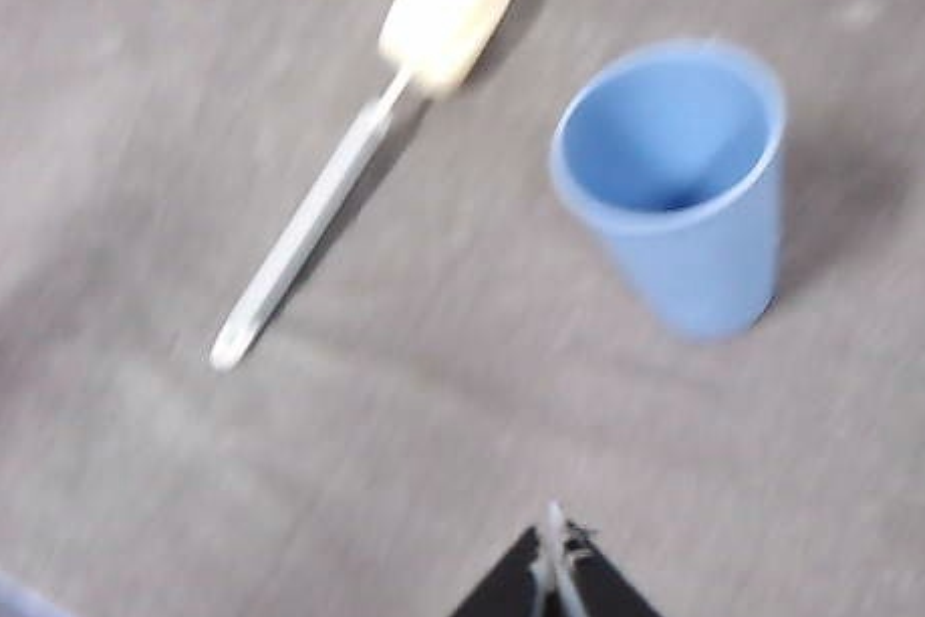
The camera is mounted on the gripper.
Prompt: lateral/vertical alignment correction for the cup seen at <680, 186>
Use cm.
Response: 5.7 cm right, then 0.4 cm up.

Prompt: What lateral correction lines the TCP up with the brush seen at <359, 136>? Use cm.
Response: 10.8 cm left.

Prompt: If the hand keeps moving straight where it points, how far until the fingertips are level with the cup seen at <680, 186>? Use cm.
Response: 29.1 cm.

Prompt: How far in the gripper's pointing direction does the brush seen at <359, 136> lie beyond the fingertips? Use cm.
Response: 40.9 cm.

